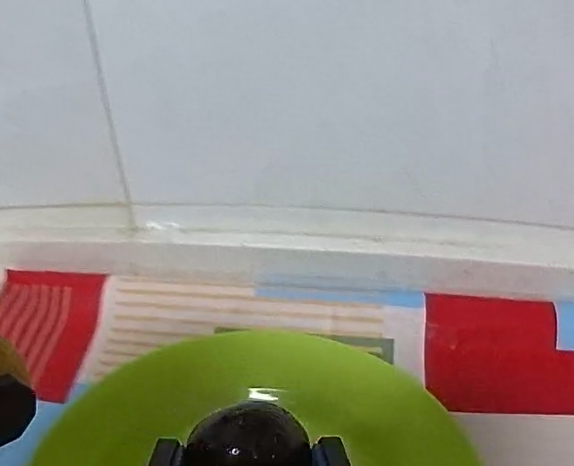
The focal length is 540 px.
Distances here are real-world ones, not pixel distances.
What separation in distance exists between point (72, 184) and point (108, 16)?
0.118 m

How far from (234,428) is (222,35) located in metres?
0.212

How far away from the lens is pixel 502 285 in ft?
1.012

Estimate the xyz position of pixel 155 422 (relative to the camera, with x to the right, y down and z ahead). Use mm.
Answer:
(-66, 95, 252)

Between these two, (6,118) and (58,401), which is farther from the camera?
(6,118)

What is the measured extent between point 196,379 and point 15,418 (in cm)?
16.3

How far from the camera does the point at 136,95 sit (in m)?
0.288

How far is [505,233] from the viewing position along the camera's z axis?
306mm

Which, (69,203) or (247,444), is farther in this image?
(69,203)

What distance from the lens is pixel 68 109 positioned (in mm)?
297

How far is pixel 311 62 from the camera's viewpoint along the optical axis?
267mm

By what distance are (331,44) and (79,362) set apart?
23.1cm

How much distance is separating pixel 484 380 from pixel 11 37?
0.336 meters

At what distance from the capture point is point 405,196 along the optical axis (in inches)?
12.02

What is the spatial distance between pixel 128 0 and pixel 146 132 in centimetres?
8.0

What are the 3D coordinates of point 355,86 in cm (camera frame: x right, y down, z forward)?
(3.6, -7.7, 27.1)

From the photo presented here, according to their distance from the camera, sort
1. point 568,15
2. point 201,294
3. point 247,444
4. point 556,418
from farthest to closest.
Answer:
1. point 201,294
2. point 556,418
3. point 568,15
4. point 247,444

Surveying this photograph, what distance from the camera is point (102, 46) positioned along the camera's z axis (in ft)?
0.891

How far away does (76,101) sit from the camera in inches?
11.54

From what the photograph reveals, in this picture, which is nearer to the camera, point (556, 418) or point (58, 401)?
point (556, 418)

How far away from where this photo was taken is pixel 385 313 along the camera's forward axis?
1.017 ft

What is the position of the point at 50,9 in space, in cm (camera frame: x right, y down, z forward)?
(-12.7, -12.9, 26.0)

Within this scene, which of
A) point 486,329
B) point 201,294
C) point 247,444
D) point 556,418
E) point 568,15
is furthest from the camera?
point 201,294
